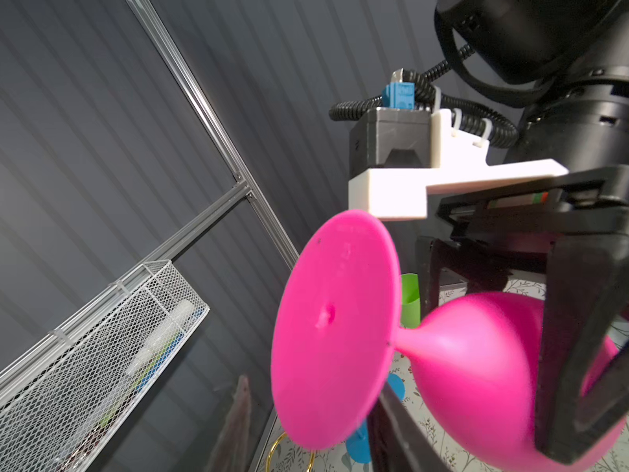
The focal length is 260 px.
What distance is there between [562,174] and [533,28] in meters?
0.06

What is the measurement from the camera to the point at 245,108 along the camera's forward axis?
2.233 feet

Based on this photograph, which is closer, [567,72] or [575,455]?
[575,455]

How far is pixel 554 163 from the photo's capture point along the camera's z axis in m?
0.12

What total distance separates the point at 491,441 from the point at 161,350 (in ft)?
1.43

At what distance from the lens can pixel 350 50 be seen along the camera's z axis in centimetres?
54.6

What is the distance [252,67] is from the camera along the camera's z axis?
0.62m

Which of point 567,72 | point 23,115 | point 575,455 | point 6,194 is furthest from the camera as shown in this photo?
point 23,115

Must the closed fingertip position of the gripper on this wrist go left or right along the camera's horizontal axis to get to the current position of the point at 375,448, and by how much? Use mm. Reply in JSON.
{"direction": "right", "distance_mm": 22}

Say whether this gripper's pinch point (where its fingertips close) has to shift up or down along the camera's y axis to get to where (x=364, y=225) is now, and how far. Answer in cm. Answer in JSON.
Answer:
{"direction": "up", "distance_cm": 5.4}

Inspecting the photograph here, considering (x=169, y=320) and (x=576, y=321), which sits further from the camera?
(x=169, y=320)

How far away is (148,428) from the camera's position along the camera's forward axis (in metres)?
0.45

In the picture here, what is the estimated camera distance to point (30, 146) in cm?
40.0

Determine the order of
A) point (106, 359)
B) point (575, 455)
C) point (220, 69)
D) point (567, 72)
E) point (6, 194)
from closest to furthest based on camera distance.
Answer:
1. point (575, 455)
2. point (567, 72)
3. point (106, 359)
4. point (6, 194)
5. point (220, 69)

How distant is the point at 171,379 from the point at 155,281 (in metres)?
0.23

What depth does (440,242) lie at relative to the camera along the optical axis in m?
0.17

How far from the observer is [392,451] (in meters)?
0.07

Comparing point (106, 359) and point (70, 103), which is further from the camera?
point (70, 103)

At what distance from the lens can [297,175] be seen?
73.4cm

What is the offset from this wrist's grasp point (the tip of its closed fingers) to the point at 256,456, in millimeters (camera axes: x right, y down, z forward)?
(-128, 411, 495)

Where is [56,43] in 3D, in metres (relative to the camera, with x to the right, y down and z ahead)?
(-0.468, -0.326, 0.465)

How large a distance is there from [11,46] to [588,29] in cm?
70.1

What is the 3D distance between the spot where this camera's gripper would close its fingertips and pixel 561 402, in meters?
0.09

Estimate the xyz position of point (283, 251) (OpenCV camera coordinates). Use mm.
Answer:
(-104, 49, 873)

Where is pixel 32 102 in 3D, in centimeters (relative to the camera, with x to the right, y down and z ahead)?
(-45.8, -20.2, 41.5)

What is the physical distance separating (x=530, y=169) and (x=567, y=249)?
35 mm

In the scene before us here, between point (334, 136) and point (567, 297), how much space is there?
0.60 m
